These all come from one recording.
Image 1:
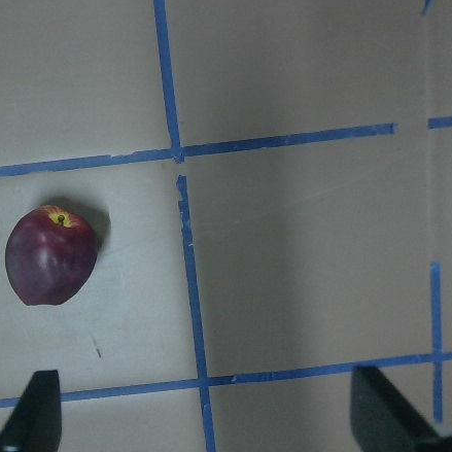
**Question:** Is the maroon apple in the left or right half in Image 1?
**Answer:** Left.

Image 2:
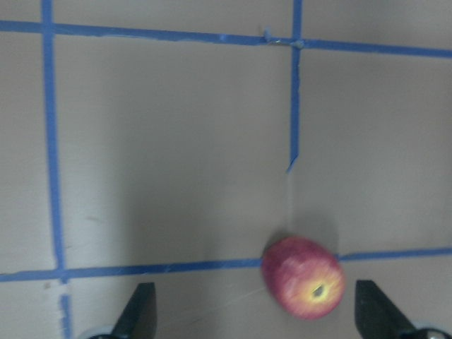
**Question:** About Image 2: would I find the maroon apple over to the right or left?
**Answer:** Right.

